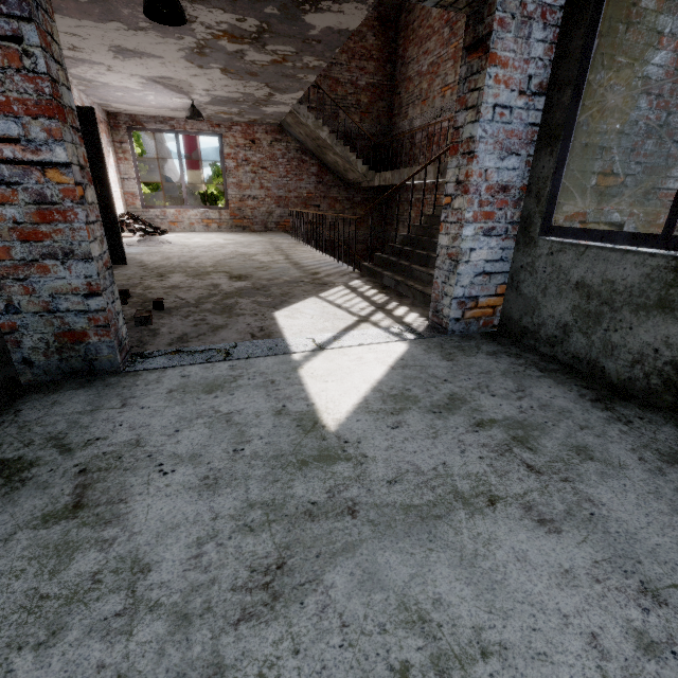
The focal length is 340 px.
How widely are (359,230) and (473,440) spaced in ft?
39.9

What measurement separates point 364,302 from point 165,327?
1.97m

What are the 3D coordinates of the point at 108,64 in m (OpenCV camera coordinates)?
(-4.09, -4.88, 6.02)

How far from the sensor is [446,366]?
2.32 metres

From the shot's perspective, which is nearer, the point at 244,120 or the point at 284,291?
the point at 284,291

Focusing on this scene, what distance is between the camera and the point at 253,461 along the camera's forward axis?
144 cm

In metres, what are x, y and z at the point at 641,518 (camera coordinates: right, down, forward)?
(1.08, 0.64, 1.21)

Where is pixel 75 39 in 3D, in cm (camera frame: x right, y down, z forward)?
(-397, -451, 511)

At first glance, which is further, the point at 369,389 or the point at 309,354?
the point at 309,354

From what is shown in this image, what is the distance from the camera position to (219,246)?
7.89m

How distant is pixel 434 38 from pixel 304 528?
12.2 m

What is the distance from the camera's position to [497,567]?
3.42 feet

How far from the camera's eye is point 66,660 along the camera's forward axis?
32.0 inches

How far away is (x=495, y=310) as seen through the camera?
9.57 feet

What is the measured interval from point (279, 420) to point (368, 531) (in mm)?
738

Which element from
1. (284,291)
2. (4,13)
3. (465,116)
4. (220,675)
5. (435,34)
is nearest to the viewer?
(220,675)

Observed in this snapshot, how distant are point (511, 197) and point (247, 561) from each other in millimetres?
2808

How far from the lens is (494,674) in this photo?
80cm

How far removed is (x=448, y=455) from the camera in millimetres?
1502

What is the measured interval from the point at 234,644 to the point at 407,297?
3.51 meters

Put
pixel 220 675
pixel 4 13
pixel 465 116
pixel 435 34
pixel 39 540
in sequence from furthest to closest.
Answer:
pixel 435 34, pixel 465 116, pixel 4 13, pixel 39 540, pixel 220 675

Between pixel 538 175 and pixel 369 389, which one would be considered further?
pixel 538 175

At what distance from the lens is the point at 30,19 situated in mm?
1483
